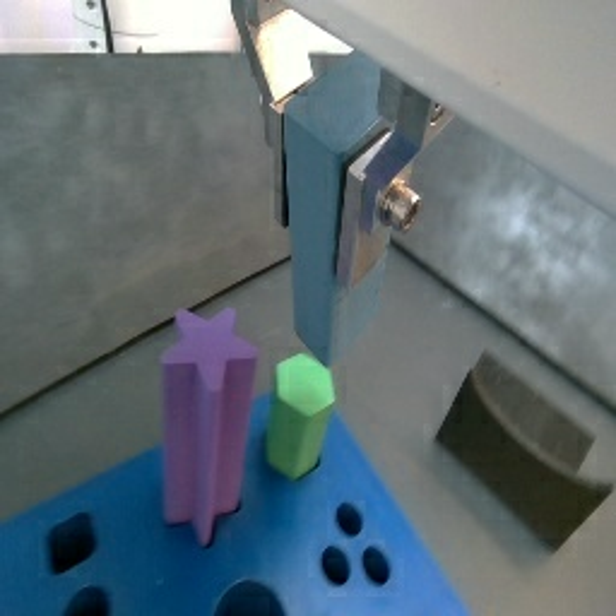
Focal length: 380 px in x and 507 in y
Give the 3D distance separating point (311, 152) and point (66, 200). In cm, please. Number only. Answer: 29.3
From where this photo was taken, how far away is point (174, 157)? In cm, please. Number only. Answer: 40.5
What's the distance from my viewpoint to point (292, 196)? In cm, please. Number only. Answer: 14.6
